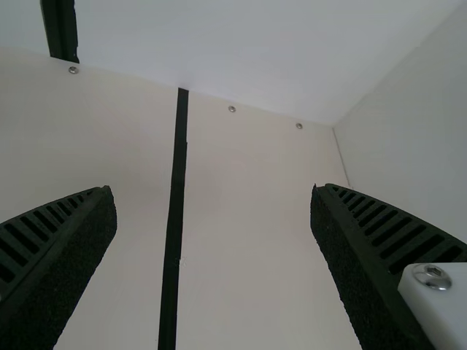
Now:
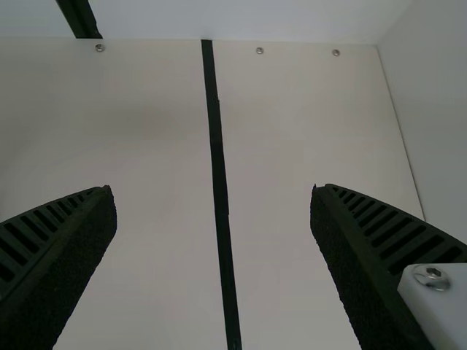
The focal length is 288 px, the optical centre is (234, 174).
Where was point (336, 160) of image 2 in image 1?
[297, 220]
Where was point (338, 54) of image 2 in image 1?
[301, 127]
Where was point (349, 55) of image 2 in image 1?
[311, 130]
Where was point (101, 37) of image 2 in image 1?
[77, 61]
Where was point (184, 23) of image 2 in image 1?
[166, 68]
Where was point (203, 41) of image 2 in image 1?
[180, 89]
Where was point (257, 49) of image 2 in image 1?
[230, 108]
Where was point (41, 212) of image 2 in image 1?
on the gripper
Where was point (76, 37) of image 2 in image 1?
[51, 56]
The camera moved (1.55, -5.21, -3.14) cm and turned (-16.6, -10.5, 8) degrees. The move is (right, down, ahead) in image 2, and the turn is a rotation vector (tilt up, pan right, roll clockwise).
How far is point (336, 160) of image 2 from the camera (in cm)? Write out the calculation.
Match in image 1: (297, 220)
Lens distortion: small
Without the rotation = (297, 220) rotated by (16.6, 10.5, -8) degrees = (356, 123)
Shift in y = 123 − 160 = -37 px
Pixels from centre = 123 − 174 = -51 px
Depth = (focal length × move down − pixels from centre × move ahead) / shift = (288 × (-5.21) − (-51) × (-3.14)) / (-37) = (-1500.48 − 160.14) / (-37) = -1660.62 / (-37) = 44.9 cm
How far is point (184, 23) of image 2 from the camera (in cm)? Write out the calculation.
Match in image 1: (166, 68)
Lens distortion: small
Without the rotation = (166, 68) rotated by (16.6, 10.5, -8) degrees = (192, -26)
Shift in y = -26 − 23 = -49 px
Pixels from centre = -26 − 174 = -200 px
Depth = (focal length × move down − pixels from centre × move ahead) / shift = (288 × (-5.21) − (-200) × (-3.14)) / (-49) = (-1500.48 − 628) / (-49) = -2128.48 / (-49) = 43.4 cm
